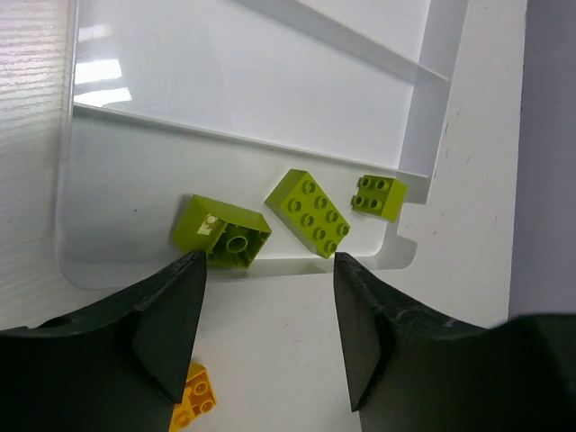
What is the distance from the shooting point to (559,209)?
49.8 centimetres

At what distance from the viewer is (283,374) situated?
29.2 cm

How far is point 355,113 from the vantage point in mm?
277

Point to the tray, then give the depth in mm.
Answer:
(271, 81), 228 mm

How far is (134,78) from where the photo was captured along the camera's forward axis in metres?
0.181

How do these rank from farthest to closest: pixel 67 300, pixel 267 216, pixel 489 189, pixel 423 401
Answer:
pixel 489 189
pixel 267 216
pixel 67 300
pixel 423 401

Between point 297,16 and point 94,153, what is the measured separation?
150 millimetres

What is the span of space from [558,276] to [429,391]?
2.028ft

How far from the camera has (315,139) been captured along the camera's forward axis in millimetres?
259

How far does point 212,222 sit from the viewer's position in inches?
7.59

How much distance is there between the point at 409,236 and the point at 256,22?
0.801 ft

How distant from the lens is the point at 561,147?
0.470 m

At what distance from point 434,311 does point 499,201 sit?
44.8 centimetres

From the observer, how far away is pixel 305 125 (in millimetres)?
250

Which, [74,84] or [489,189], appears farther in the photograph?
[489,189]

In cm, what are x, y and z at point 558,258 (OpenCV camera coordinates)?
(41.3, 5.9, 52.1)

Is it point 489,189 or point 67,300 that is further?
point 489,189

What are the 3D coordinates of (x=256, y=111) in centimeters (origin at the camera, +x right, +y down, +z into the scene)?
(-1.6, -6.9, 22.6)
